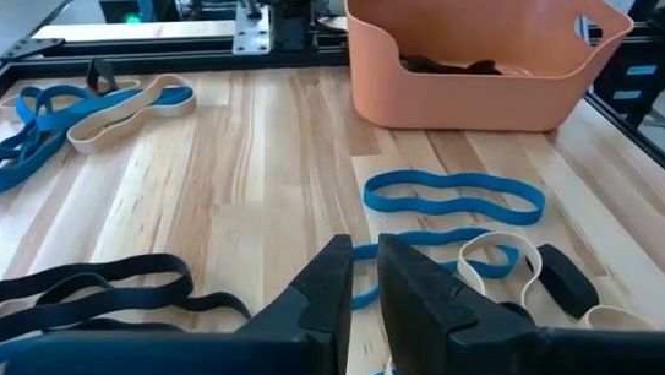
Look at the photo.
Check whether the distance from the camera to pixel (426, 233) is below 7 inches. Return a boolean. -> False
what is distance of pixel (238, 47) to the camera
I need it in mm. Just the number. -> 544
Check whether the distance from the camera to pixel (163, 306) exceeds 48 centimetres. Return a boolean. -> False
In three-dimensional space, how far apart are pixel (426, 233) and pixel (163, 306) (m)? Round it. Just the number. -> 0.20
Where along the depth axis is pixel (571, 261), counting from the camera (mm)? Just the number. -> 288
